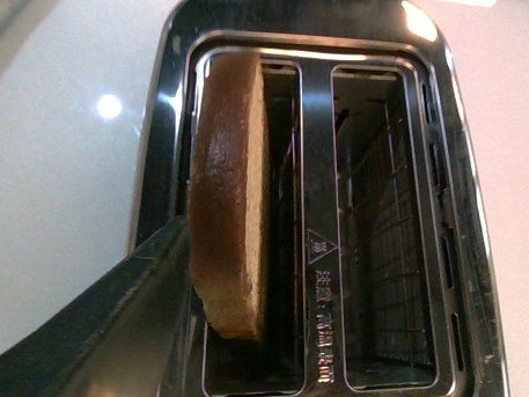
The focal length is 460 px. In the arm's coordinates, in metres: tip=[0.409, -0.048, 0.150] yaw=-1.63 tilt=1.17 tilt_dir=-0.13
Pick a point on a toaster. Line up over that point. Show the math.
Toaster: at (463, 232)
Where the gripper would land: (293, 348)
Gap right in the picture ≈ 0.079 m
Gap up in the picture ≈ 0.055 m
Picture right, in the arm's axes = (cos(yaw), sin(yaw)) = (cos(-1.63), sin(-1.63)) = (-0.059, -0.998)
Picture up, in the arm's axes = (-sin(yaw), cos(yaw)) = (0.998, -0.059)
Move = gap right × picture right + gap up × picture up = 0.079 × (-0.059, -0.998) + 0.055 × (0.998, -0.059) = (0.050, -0.082) m
Goal = tip + move = (0.409, -0.048) + (0.050, -0.082) = (0.459, -0.130) m
Length of the move = √(0.050² + (-0.082)²) = 0.096 m
Already lined up (within 0.02 m)? 0.096 ≥ 0.02, so no
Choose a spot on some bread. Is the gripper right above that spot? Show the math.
Bread: at (232, 185)
Where the gripper would land: (293, 348)
Gap right in the picture ≈ -0.031 m
Gap up in the picture ≈ 0.034 m
Picture right, in the arm's axes = (cos(yaw), sin(yaw)) = (cos(-1.63), sin(-1.63)) = (-0.059, -0.998)
Picture up, in the arm's axes = (-sin(yaw), cos(yaw)) = (0.998, -0.059)
Move = gap right × picture right + gap up × picture up = -0.031 × (-0.059, -0.998) + 0.034 × (0.998, -0.059) = (0.036, 0.029) m
Goal = tip + move = (0.409, -0.048) + (0.036, 0.029) = (0.445, -0.019) m
Length of the move = √(0.036² + 0.029²) = 0.046 m
Lined up (within 0.02 m)? 0.046 ≥ 0.02, so no
